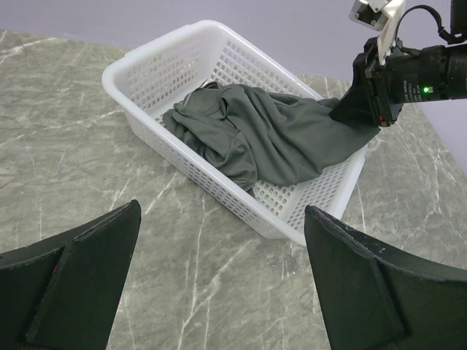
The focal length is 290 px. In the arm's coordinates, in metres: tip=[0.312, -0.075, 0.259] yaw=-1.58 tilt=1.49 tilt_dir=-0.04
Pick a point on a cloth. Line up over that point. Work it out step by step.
Cloth: pixel (278, 138)
Where the gripper would land: (158, 299)
Error right in the image ~ 0.141 m
Error up in the image ~ 0.238 m
Image right, in the arm's axes = (cos(yaw), sin(yaw)) = (cos(-1.58), sin(-1.58)) = (-0.009, -1.000)
Image up, in the arm's axes = (-sin(yaw), cos(yaw)) = (1.000, -0.009)
Move = error right * image right + error up * image up = 0.141 * (-0.009, -1.000) + 0.238 * (1.000, -0.009) = (0.237, -0.143) m
New position = tip + move = (0.312, -0.075) + (0.237, -0.143) = (0.549, -0.218) m
Distance to move = sqrt(0.237**2 + (-0.143)**2) = 0.277 m
Lined up before the move (within 0.02 m)? 0.277 >= 0.02, so no
